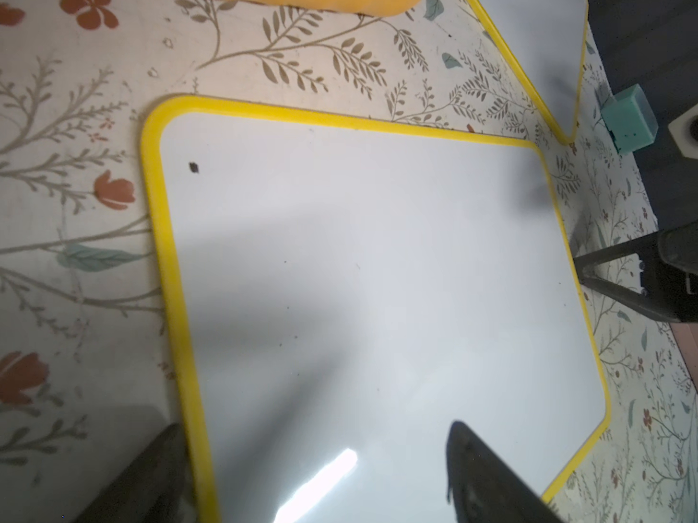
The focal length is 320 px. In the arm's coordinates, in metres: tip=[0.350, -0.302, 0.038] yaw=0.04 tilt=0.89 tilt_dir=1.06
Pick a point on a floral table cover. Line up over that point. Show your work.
Floral table cover: pixel (15, 387)
Going straight down, the gripper lands at: (277, 424)
Offset right in the picture ≈ -0.073 m
Offset up in the picture ≈ 0.016 m
Picture right, in the arm's axes = (cos(yaw), sin(yaw)) = (cos(0.04), sin(0.04)) = (0.999, 0.040)
Picture up, in the arm's axes = (-sin(yaw), cos(yaw)) = (-0.040, 0.999)
Move = offset right × picture right + offset up × picture up = -0.073 × (0.999, 0.040) + 0.016 × (-0.040, 0.999) = (-0.074, 0.013) m
New position = tip + move = (0.350, -0.302) + (-0.074, 0.013) = (0.276, -0.289) m
Length of the move = √((-0.074)² + 0.013²) = 0.075 m
Lined up before the move (within 0.02 m)? 0.075 ≥ 0.02, so no
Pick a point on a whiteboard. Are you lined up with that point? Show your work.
Whiteboard: pixel (370, 285)
Going straight down, the gripper lands at: (277, 424)
Offset right in the picture ≈ 0.044 m
Offset up in the picture ≈ 0.050 m
Picture right, in the arm's axes = (cos(yaw), sin(yaw)) = (cos(0.04), sin(0.04)) = (0.999, 0.040)
Picture up, in the arm's axes = (-sin(yaw), cos(yaw)) = (-0.040, 0.999)
Move = offset right × picture right + offset up × picture up = 0.044 × (0.999, 0.040) + 0.050 × (-0.040, 0.999) = (0.042, 0.052) m
New position = tip + move = (0.350, -0.302) + (0.042, 0.052) = (0.392, -0.250) m
Length of the move = √(0.042² + 0.052²) = 0.067 m
Lined up (within 0.02 m)? 0.067 ≥ 0.02, so no
